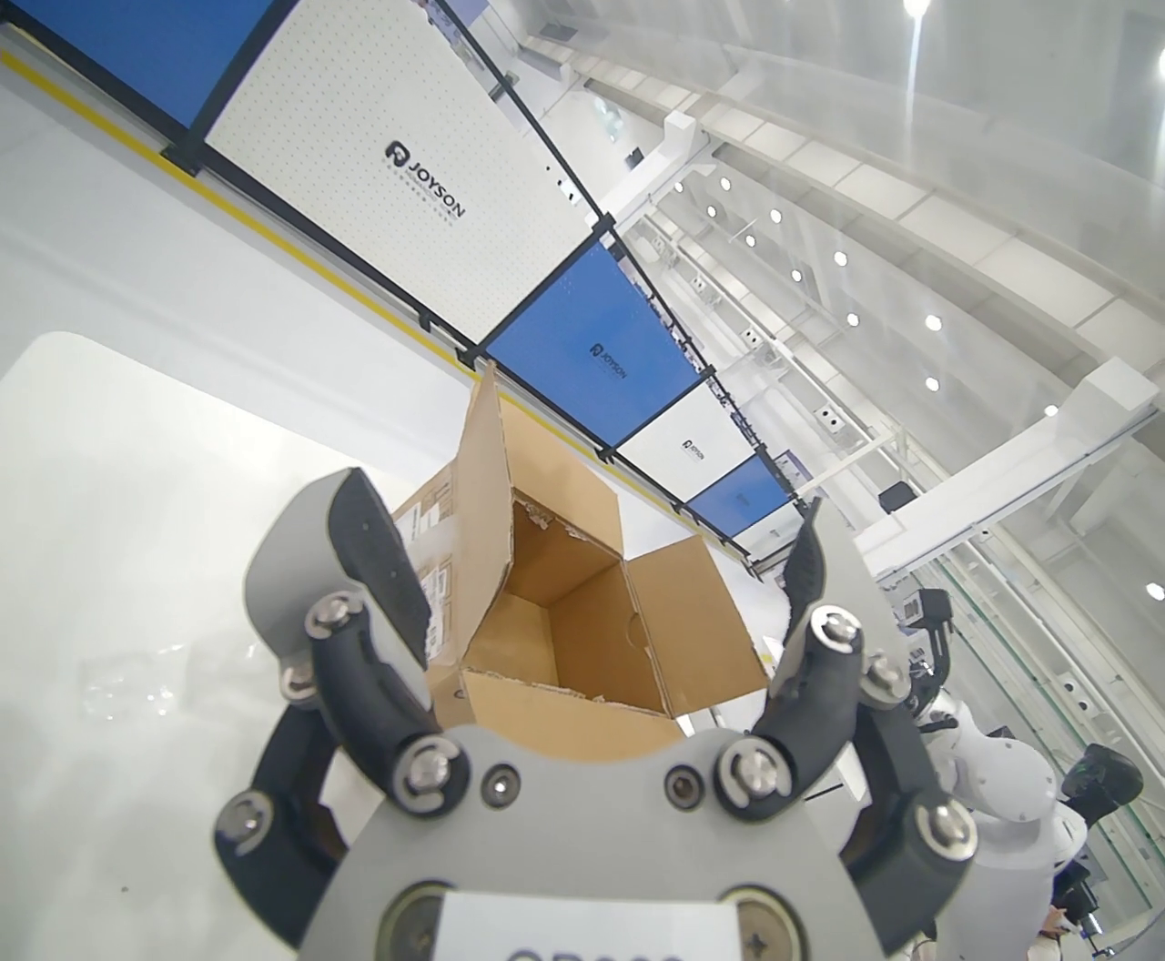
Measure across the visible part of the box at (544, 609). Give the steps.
Real size ~ 39.8 cm
Endpoints: (409, 500), (675, 716)
Size in the image = sqrt((675 - 409)**2 + (716 - 500)**2) = 343 px
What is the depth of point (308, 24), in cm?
145.3
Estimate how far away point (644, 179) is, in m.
7.18
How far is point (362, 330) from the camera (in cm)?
199.3
